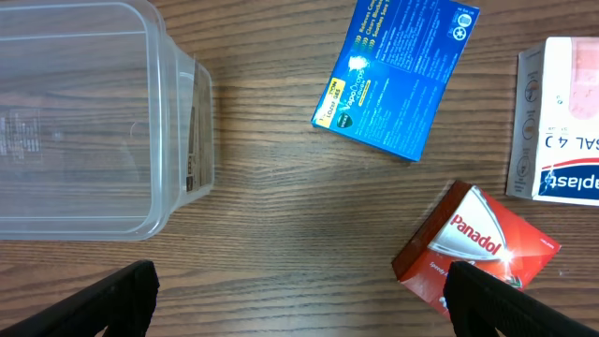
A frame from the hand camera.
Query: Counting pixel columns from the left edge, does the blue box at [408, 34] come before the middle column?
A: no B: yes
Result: A
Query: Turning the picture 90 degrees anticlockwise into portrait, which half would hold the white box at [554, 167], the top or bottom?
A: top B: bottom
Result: A
